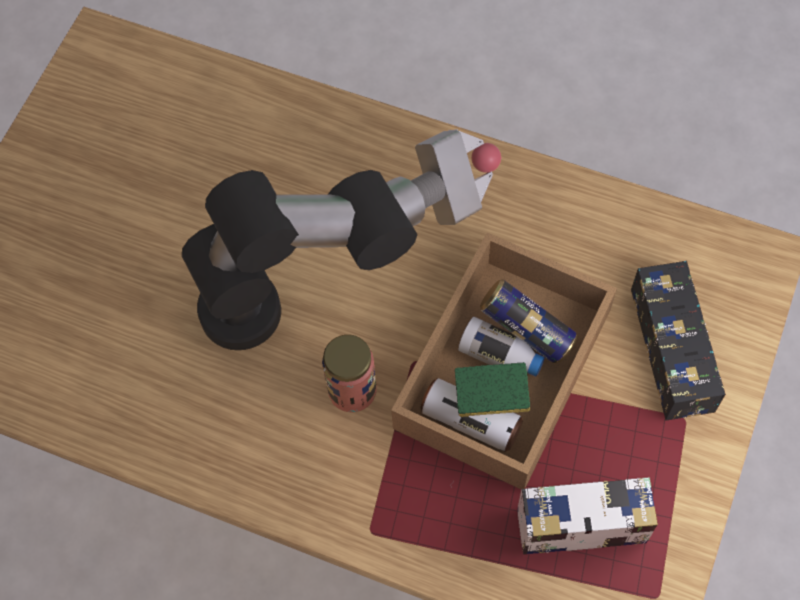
Question: Under 4 meters from the camera, the can at [474, 426]?
Answer: yes

Question: What's the range from the camera to the ball at [486, 157]?
Answer: 1.81 meters from the camera.

Question: Depth reading at the box at [677, 341]?
Answer: 1.75 meters, roughly.

